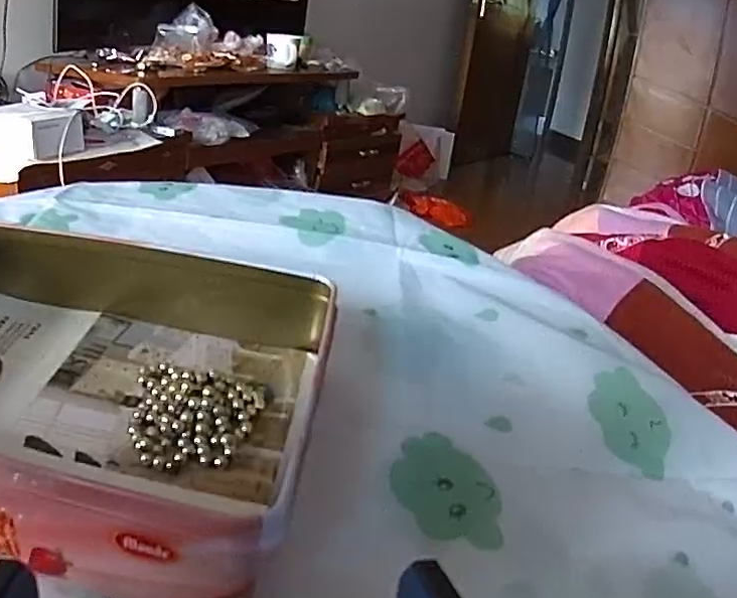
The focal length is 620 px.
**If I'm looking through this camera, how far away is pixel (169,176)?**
About 141.3 cm

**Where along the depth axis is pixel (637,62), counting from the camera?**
About 270.0 cm

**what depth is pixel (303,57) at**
About 167.5 cm

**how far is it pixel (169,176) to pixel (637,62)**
About 241.4 cm

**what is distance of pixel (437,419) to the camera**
About 26.9 cm

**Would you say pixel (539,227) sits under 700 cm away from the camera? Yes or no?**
Yes

